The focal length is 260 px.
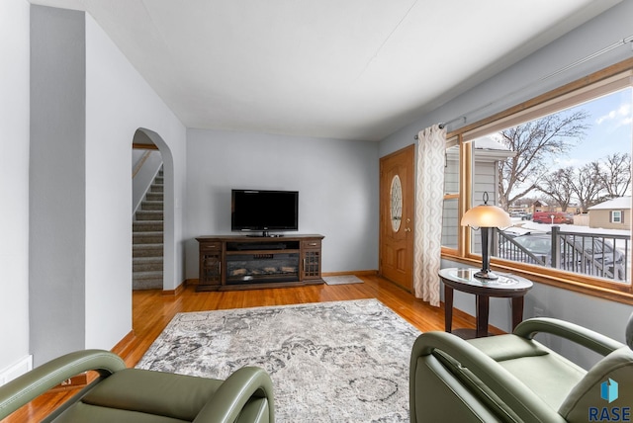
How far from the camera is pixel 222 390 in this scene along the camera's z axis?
2.54ft

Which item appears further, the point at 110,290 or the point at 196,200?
the point at 196,200

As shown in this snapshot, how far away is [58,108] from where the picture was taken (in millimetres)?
1677

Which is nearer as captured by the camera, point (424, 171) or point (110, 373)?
point (110, 373)

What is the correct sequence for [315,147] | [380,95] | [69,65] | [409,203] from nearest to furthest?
1. [69,65]
2. [380,95]
3. [409,203]
4. [315,147]

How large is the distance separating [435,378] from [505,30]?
2283mm

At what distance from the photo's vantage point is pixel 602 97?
1.79 m

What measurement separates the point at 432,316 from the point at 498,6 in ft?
9.06

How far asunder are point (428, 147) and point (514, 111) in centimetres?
100

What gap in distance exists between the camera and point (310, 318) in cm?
276

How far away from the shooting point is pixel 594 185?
1.87m

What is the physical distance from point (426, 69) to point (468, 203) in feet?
4.83

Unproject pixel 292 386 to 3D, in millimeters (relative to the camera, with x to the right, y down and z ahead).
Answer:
(-159, 1150, 1677)

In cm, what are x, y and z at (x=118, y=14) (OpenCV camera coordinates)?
(-133, -132, 171)

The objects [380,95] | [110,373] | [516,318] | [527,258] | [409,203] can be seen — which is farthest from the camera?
[409,203]

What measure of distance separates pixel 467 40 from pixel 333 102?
58.5 inches

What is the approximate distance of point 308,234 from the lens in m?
4.46

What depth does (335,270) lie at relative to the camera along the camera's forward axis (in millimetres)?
4664

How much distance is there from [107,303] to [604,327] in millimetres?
3458

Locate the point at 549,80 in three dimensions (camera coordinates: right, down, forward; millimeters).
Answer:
(1805, -1016, 1984)

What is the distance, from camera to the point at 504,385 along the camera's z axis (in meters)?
0.79

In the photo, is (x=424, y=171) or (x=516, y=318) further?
(x=424, y=171)

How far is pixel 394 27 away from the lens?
1.82 m
